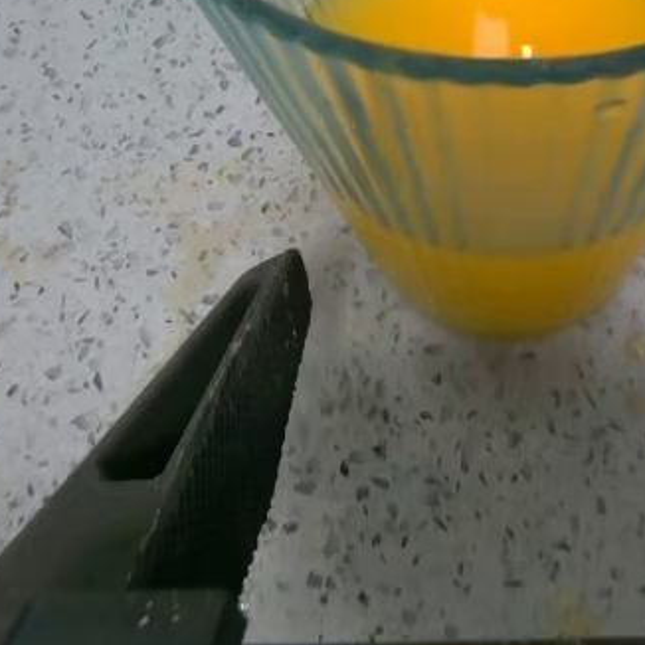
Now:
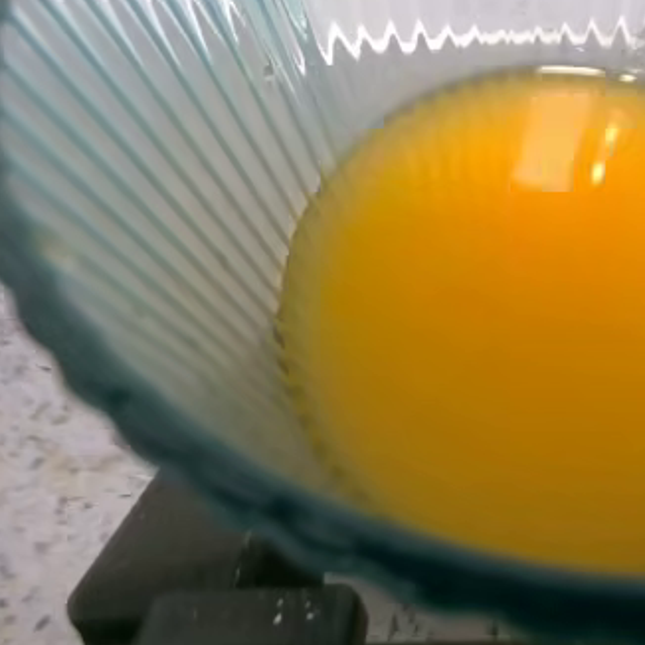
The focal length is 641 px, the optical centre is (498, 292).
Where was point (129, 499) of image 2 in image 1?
[83, 281]
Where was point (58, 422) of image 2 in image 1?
[2, 215]
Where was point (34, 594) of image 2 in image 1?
[1, 367]
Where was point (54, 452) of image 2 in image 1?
[2, 242]
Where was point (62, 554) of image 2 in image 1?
[22, 332]
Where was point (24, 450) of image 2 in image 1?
out of view
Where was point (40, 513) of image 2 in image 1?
out of view
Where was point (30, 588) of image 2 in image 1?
out of view
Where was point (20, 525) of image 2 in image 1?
out of view
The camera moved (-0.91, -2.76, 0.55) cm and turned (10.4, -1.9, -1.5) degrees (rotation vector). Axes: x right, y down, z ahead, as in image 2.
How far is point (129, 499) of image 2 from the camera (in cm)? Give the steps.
Same point in image 1: (83, 281)
Lens distortion: small
Corrected for the turn = (83, 281) rotated by (-10.4, 1.9, 1.5) degrees = (107, 387)
Shift in y = 387 - 499 = -112 px
Pixels from centre = 387 - 292 = 95 px
Depth = (focal length · move down - pixels from centre · move ahead) / shift = (641 · (-2.76) - 95 · 0.55) / (-112) = (-1769.16 - 52.25) / (-112) = -1821.41 / (-112) = 16.3 cm
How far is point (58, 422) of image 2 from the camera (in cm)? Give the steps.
Same point in image 1: (2, 215)
Lens distortion: small
Corrected for the turn = (2, 215) rotated by (-10.4, 1.9, 1.5) degrees = (39, 320)
Shift in y = 320 - 422 = -102 px
Pixels from centre = 320 - 292 = 28 px
Depth = (focal length · move down - pixels from centre · move ahead) / shift = (641 · (-2.76) - 28 · 0.55) / (-102) = (-1769.16 - 15.4) / (-102) = -1784.56 / (-102) = 17.5 cm
